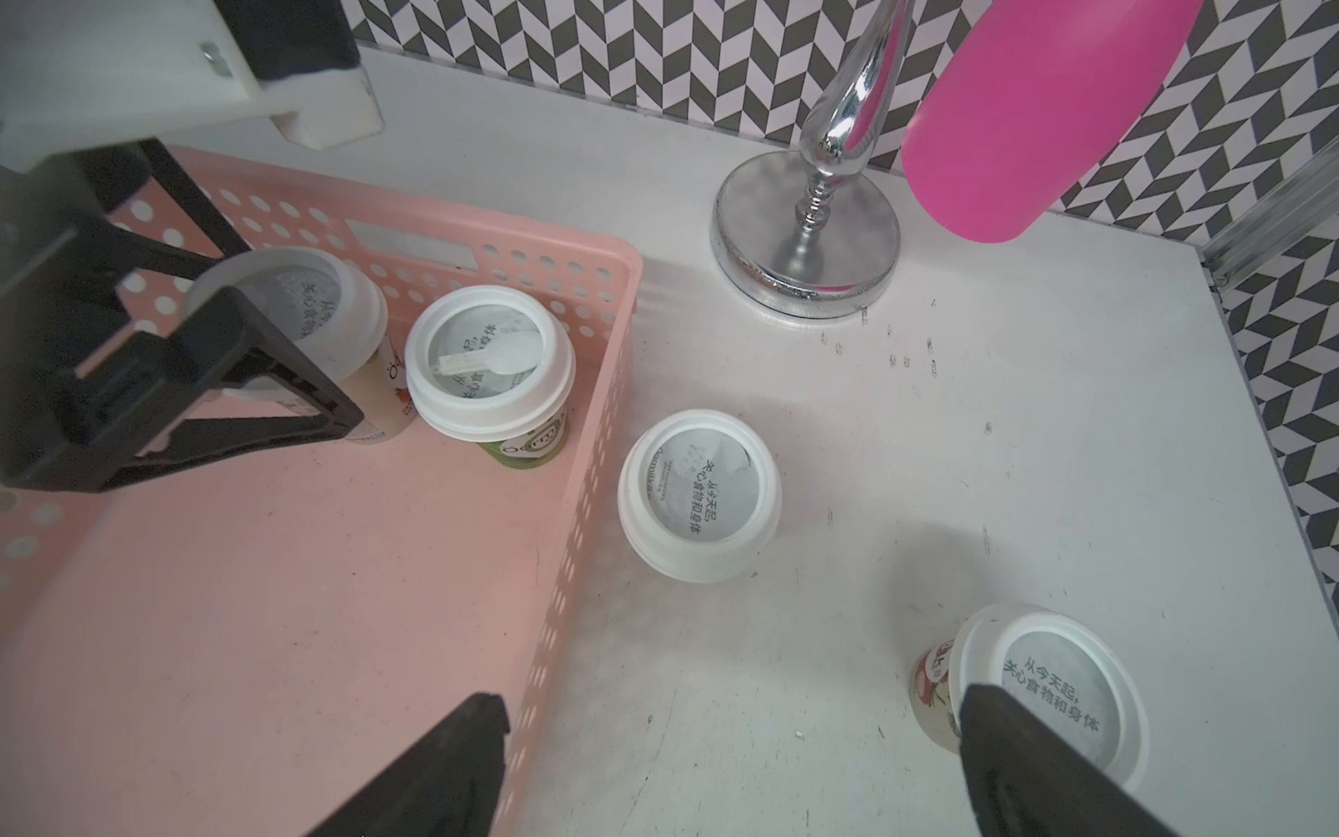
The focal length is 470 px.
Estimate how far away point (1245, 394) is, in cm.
37.3
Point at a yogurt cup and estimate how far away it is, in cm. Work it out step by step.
Location: (504, 413)
Edge pixels: (480, 446), (499, 287)
Size in the image = √((499 - 480)² + (446 - 287)²) = 160 px
Physical size ≈ 7.2 cm
Depth = focal length · physical size / size in the image = 470 · 7.2 / 160 = 21.1 cm
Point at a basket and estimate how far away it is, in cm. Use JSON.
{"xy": [188, 612], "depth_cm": 22.1}
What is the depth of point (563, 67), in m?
0.407
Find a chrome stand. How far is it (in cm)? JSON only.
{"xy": [811, 254], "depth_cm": 34.7}
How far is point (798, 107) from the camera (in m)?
0.399
